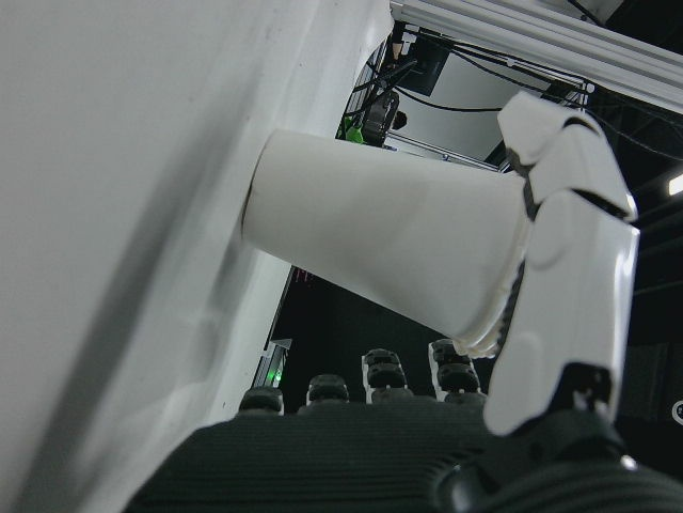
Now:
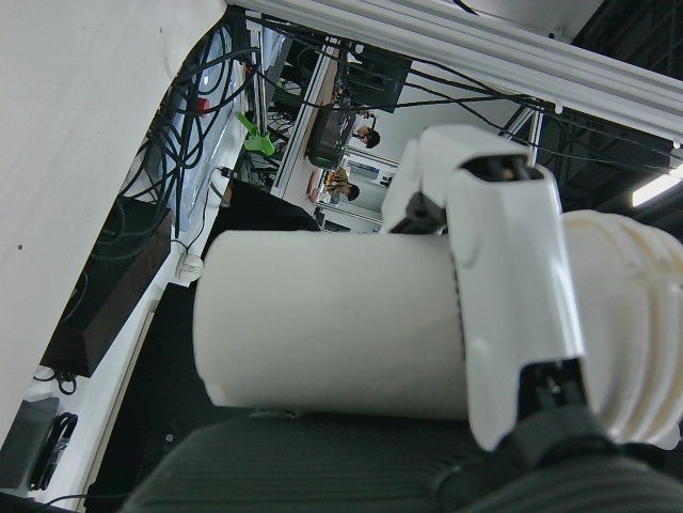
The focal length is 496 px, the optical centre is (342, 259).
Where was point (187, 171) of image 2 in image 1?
hidden
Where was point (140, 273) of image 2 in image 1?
hidden
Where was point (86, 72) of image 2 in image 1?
[339, 94]
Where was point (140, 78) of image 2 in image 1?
[347, 92]
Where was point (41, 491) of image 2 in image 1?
hidden
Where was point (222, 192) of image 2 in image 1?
hidden
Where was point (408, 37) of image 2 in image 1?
[561, 53]
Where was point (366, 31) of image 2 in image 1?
[523, 47]
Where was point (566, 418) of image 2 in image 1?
on the gripper
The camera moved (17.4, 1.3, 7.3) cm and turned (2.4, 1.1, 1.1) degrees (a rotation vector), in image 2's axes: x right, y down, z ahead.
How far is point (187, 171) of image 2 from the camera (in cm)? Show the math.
In image 1: hidden, so can't triangulate
Depth by eye ≈ 76.7 cm
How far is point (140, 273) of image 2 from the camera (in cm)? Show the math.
In image 1: hidden, so can't triangulate
Depth by eye ≈ 61.5 cm
